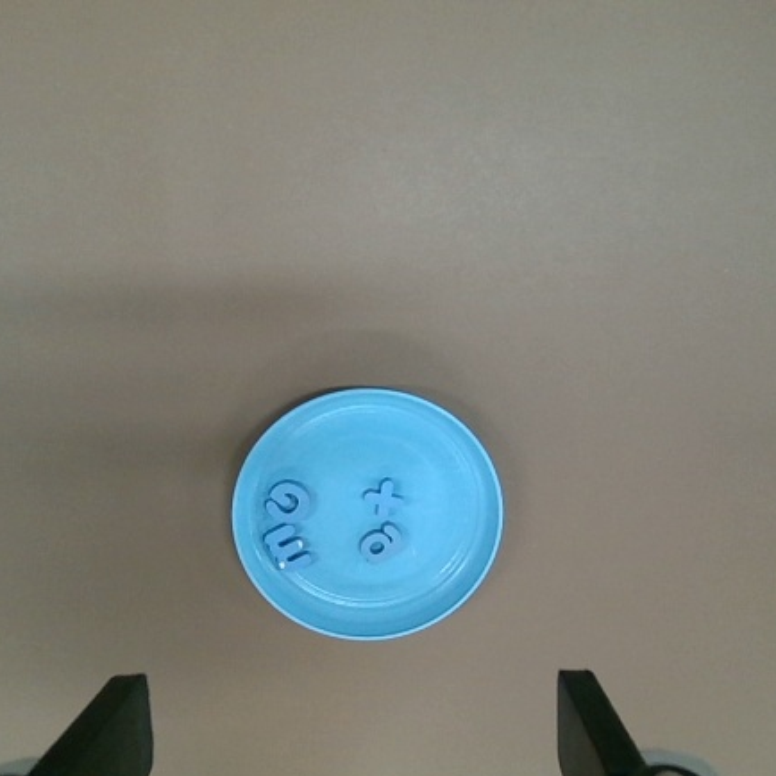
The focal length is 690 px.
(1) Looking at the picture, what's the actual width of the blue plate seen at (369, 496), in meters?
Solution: Somewhere near 0.197 meters.
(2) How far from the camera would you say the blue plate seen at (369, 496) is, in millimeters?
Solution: Depth: 519 millimeters.
